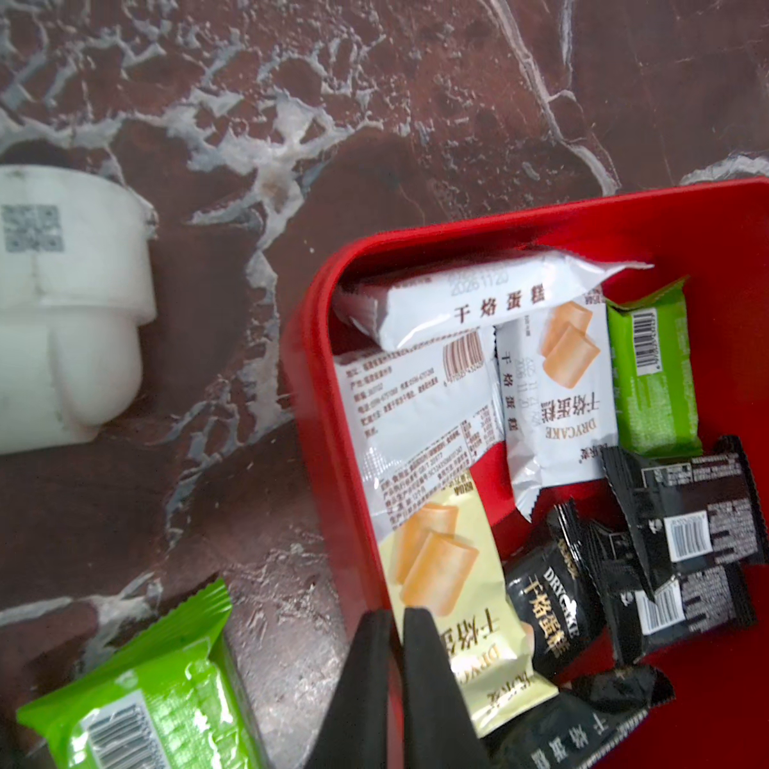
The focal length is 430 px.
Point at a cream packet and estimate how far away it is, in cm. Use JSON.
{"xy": [409, 305], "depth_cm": 10.6}
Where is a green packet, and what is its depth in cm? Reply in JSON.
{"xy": [648, 332], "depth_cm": 18.4}
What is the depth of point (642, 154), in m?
0.214
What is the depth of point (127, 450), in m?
0.129
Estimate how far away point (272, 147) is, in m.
0.148
